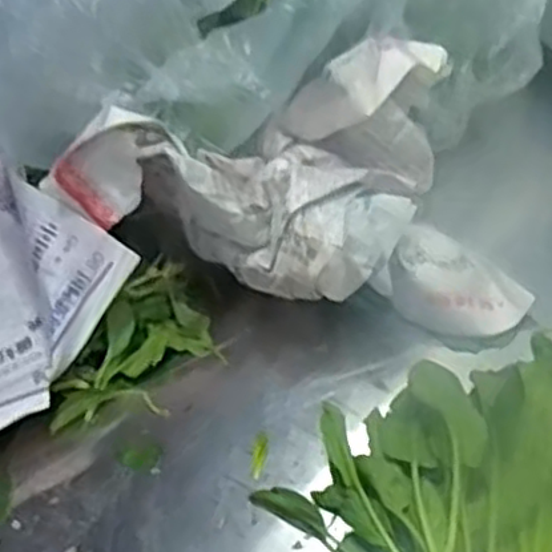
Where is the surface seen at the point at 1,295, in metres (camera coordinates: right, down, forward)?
(-0.217, 0.019, 0.720)

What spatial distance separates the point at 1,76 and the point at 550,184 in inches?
21.72

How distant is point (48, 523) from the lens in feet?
2.005

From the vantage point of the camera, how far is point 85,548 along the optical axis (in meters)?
0.594

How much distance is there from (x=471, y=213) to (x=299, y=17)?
329 mm

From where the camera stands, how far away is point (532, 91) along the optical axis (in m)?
0.844

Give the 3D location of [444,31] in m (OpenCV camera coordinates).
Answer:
(0.147, -0.209, 0.732)

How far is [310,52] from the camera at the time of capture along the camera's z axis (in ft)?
2.182

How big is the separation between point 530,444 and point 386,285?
0.169 metres

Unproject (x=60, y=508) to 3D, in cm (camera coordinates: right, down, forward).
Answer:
(-15.4, 17.0, 62.4)

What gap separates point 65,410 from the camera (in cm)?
65.9

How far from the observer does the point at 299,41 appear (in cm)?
66.8

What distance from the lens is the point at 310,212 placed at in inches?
24.52

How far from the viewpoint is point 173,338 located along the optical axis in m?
0.695

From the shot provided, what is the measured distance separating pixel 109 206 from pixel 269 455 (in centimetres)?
22.0

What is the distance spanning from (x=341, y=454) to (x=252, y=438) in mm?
79

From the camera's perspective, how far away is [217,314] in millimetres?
727

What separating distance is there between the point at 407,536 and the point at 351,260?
0.203 m
